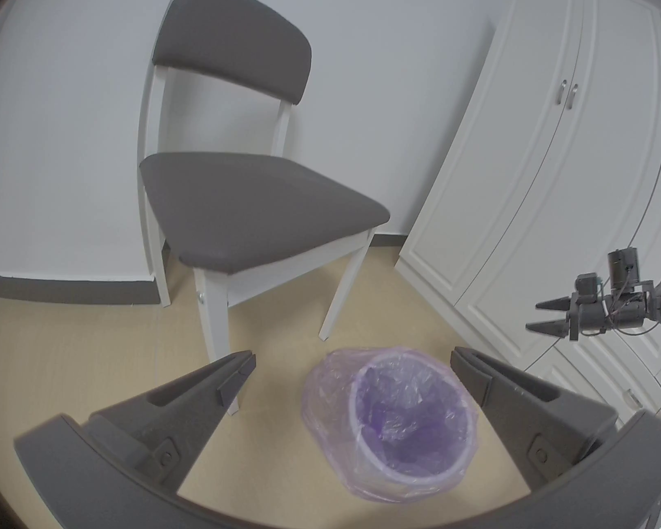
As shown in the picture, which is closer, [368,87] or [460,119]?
[368,87]

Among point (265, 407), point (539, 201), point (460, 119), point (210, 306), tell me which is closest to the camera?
point (210, 306)

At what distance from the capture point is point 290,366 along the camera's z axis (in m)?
0.54

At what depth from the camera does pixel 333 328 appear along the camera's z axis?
2.270ft

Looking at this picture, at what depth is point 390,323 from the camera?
78.3 centimetres

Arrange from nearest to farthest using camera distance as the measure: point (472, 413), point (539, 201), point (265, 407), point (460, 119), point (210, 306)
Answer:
1. point (210, 306)
2. point (472, 413)
3. point (265, 407)
4. point (539, 201)
5. point (460, 119)

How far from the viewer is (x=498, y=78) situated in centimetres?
50.2

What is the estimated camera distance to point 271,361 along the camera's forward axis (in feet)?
1.75

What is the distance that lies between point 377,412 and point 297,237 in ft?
1.17

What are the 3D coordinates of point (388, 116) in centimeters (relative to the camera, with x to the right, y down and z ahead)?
(24.9, -65.6, 78.2)

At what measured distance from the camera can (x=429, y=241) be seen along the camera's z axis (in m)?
0.93

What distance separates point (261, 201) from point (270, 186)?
0.237ft

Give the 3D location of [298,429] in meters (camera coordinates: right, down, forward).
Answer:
(-0.077, 0.375, 0.412)

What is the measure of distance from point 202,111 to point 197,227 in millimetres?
628

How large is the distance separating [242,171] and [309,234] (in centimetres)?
20.7

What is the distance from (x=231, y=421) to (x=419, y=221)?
1.03 m

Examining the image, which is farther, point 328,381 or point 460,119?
point 460,119

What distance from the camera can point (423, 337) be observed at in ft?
2.50

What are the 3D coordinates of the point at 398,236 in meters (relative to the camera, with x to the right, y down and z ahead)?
(0.443, -0.180, 1.332)

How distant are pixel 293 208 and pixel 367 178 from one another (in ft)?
2.61

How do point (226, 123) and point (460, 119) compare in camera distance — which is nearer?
point (226, 123)

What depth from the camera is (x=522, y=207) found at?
556mm

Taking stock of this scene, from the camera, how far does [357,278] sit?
96.3 centimetres
